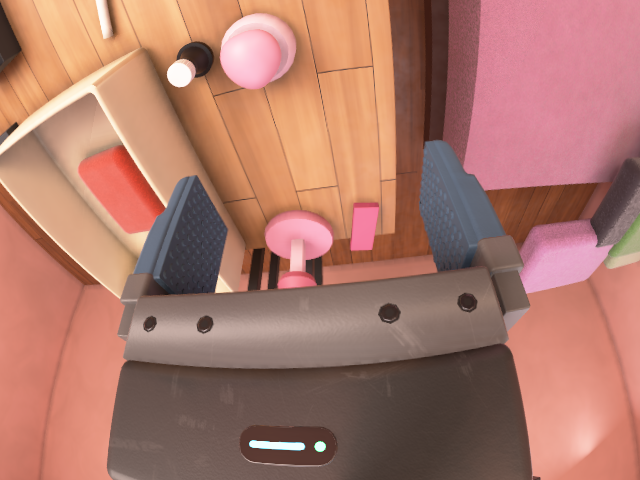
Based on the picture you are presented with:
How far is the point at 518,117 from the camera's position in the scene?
0.733 m

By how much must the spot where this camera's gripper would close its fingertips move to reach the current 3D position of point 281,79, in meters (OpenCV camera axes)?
(-0.052, -0.208, 0.260)

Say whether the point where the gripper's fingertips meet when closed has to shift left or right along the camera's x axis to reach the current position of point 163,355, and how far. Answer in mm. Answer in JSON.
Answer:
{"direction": "left", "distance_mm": 35}

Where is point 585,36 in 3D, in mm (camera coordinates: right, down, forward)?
(756, -579, 477)

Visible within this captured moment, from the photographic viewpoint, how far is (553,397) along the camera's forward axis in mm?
1213

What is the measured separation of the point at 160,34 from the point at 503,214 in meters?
1.930

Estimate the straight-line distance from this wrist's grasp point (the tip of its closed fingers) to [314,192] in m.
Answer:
0.444

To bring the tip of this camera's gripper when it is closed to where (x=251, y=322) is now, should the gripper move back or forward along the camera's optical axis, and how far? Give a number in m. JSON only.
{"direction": "back", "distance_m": 0.063}

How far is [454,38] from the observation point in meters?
0.708

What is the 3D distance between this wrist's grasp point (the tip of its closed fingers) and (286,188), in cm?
44.0

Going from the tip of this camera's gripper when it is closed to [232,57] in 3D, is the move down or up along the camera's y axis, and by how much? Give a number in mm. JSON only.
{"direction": "up", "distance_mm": 184}

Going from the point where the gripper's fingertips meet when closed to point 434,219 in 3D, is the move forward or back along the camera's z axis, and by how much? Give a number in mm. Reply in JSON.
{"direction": "back", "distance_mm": 18}

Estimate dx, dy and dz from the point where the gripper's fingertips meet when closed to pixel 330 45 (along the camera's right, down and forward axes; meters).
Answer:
(0.017, -0.240, 0.220)

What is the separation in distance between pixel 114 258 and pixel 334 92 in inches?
24.91

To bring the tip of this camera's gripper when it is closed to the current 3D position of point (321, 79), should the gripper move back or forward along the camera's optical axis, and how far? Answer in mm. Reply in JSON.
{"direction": "forward", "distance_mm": 262}

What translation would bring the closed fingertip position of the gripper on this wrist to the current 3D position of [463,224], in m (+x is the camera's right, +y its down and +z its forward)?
(0.045, 0.018, -0.048)

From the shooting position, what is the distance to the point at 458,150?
91.7cm

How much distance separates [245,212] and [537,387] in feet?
5.933

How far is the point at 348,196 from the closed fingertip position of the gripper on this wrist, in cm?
45.5

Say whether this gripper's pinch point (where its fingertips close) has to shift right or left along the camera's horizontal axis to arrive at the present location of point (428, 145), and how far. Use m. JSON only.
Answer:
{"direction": "right", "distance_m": 0.044}
